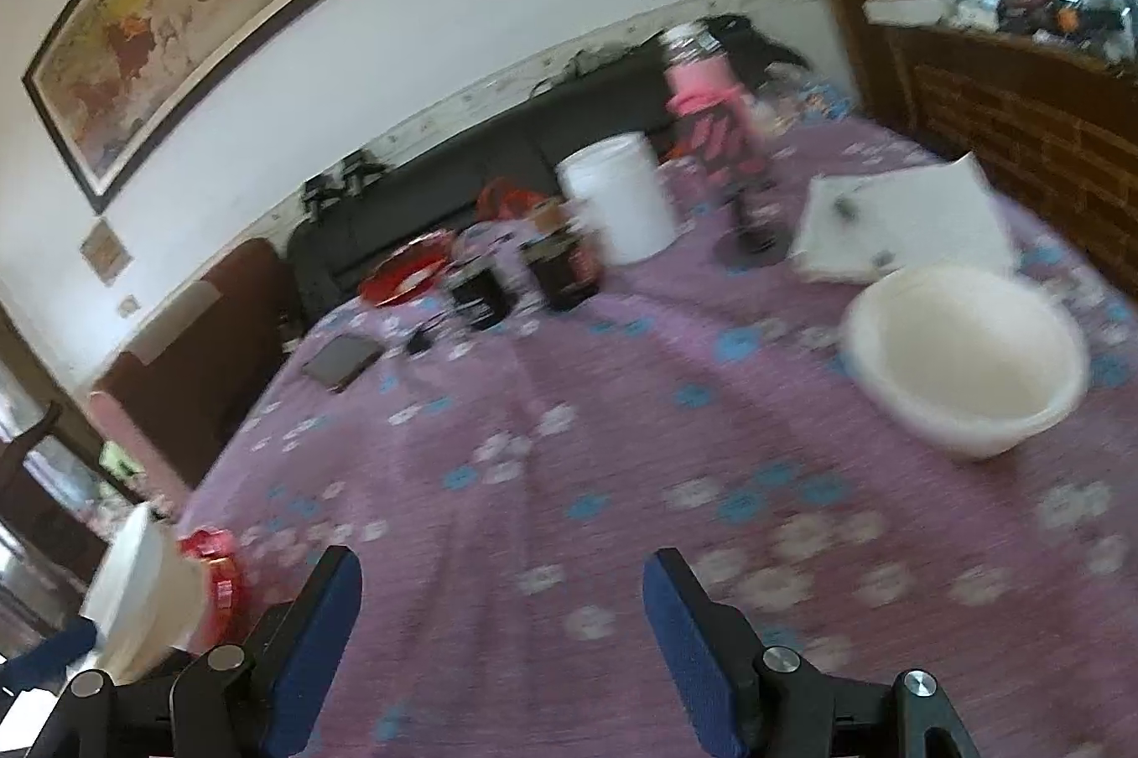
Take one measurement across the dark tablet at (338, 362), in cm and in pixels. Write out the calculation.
Physical size: about 8.5 cm
Opposite edges: (318, 381), (368, 337)
Size in the image = sqrt((368 - 318)^2 + (381 - 337)^2) = 67 px
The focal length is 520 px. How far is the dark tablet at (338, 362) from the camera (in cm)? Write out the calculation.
Depth = focal length * physical size / size in the image = 520 * 8.5 / 67 = 66.0 cm
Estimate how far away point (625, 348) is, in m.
0.362
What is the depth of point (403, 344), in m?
0.563
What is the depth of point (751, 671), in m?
0.070
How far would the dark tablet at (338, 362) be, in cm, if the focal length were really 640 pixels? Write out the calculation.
Depth = focal length * physical size / size in the image = 640 * 8.5 / 67 = 81.2 cm
